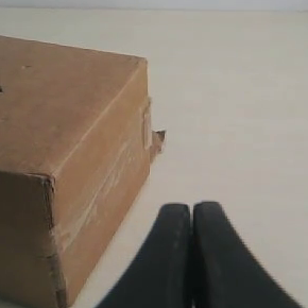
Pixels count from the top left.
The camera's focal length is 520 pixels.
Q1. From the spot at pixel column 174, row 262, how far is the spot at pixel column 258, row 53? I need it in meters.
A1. 0.501 m

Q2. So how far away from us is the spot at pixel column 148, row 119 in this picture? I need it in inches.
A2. 14.7 in

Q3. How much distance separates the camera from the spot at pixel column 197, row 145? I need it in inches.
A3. 17.3 in

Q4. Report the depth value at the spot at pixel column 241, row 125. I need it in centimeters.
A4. 45.9 cm

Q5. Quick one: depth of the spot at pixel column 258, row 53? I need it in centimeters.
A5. 56.4 cm

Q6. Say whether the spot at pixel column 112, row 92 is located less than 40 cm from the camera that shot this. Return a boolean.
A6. True

